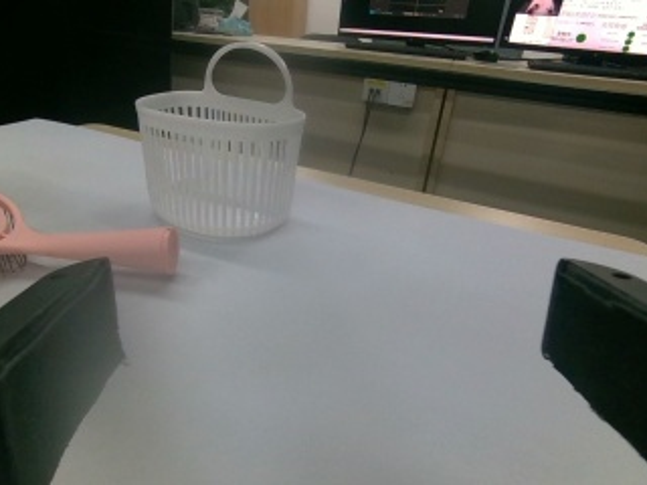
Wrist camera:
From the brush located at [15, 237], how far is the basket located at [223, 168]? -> 14 cm.
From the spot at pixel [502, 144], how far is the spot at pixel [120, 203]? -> 132 cm.
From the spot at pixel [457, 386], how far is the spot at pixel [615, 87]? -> 127 cm.
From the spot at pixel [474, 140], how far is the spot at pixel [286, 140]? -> 127 cm.
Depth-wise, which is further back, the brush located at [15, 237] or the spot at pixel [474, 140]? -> The spot at pixel [474, 140].
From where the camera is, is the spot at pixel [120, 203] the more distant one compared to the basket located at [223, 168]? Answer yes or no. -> Yes.
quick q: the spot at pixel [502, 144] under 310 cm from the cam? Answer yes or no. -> Yes.
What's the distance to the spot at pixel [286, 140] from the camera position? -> 33 cm.
